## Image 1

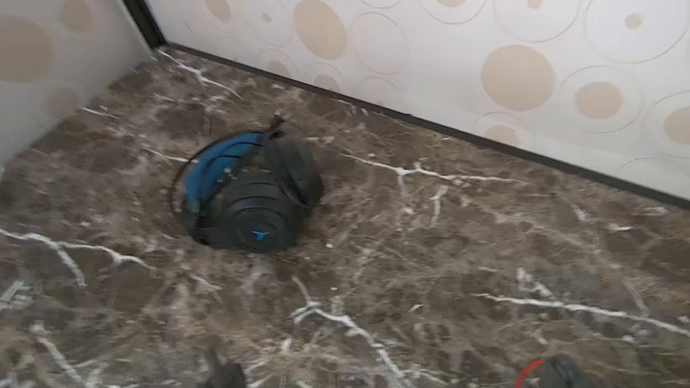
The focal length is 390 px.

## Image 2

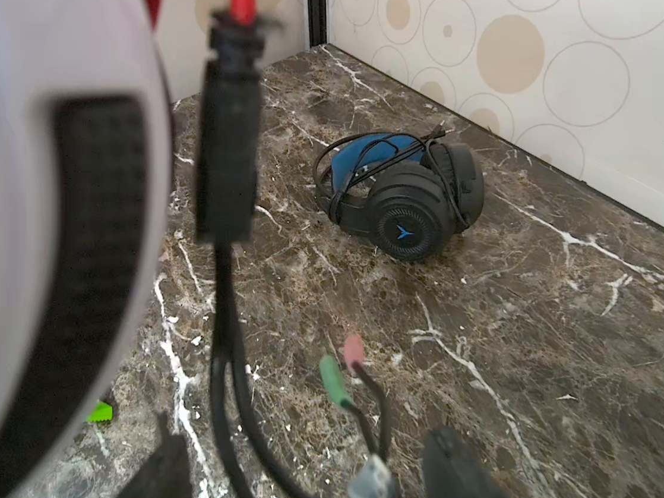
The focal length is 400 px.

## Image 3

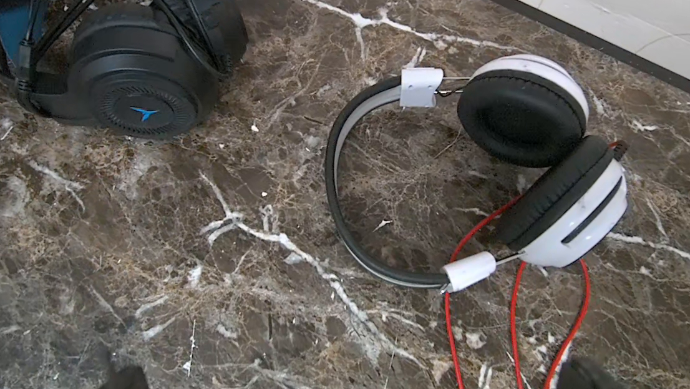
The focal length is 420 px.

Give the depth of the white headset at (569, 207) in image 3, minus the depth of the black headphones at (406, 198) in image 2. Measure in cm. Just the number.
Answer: -12.6
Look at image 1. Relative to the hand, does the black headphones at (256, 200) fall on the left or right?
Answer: left
